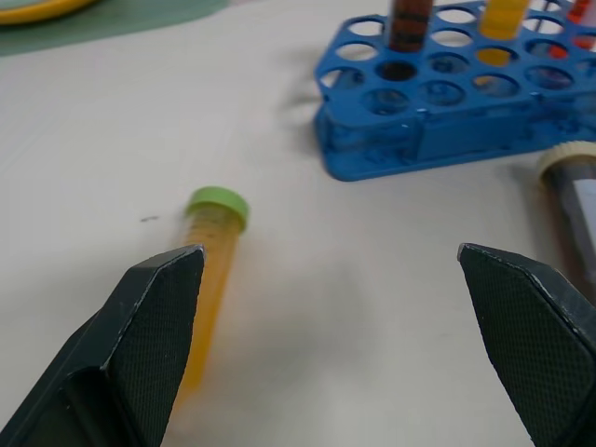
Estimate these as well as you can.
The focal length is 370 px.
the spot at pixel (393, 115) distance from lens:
22.5 cm
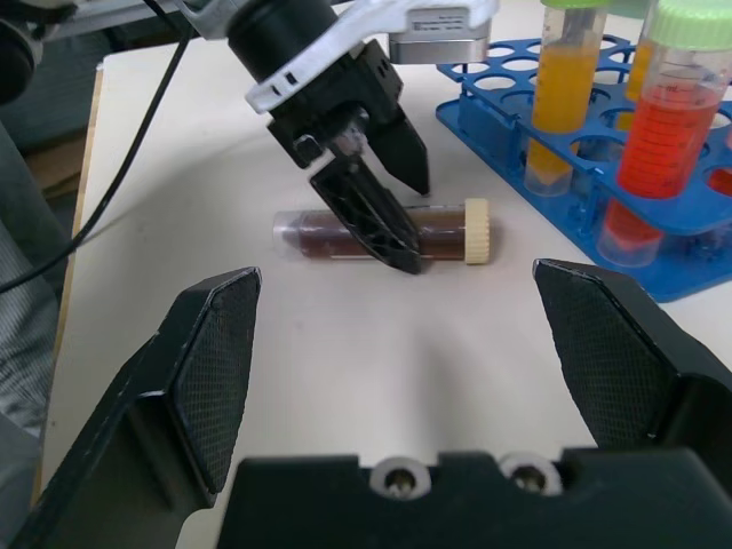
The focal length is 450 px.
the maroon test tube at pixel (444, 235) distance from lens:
24.1 cm
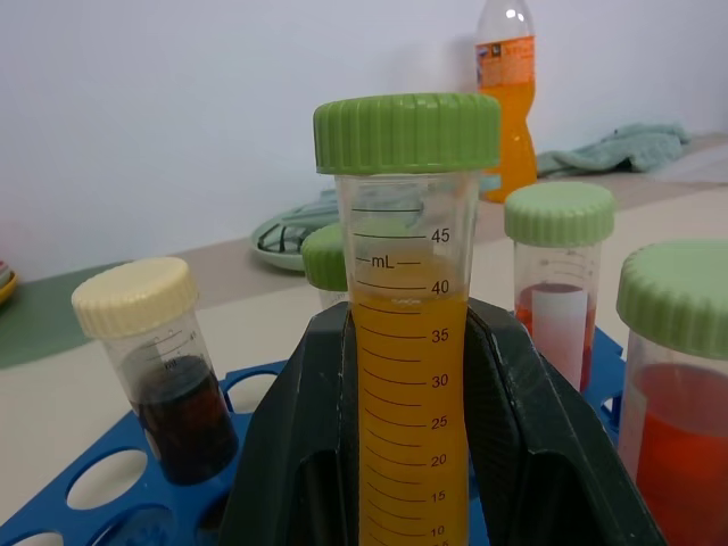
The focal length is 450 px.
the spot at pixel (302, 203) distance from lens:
59.4 cm
